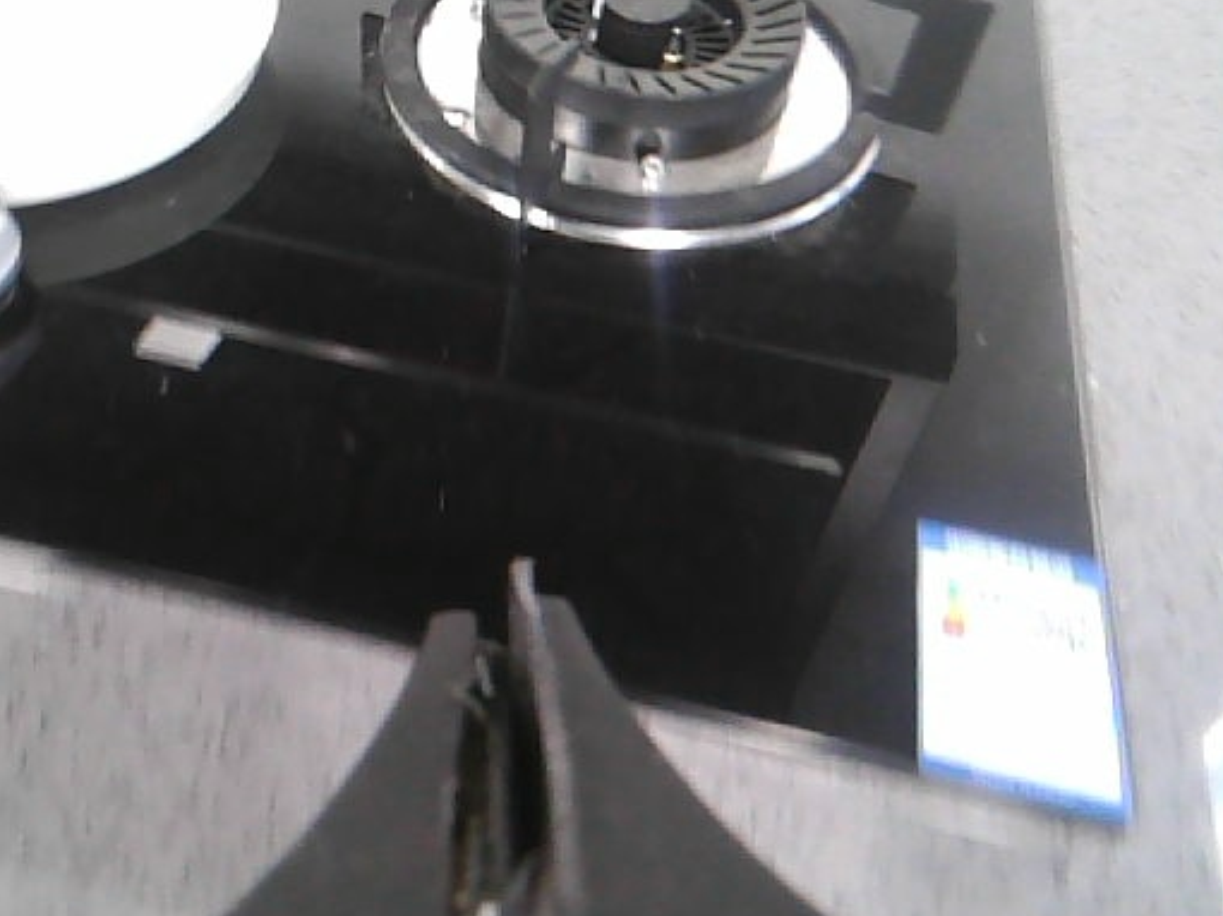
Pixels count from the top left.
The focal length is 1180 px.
- grip width for the blue-and-white sticker at (x=1020, y=677) (cm): 4.6
- the blue-and-white sticker at (x=1020, y=677) distance to camera (cm): 27.6
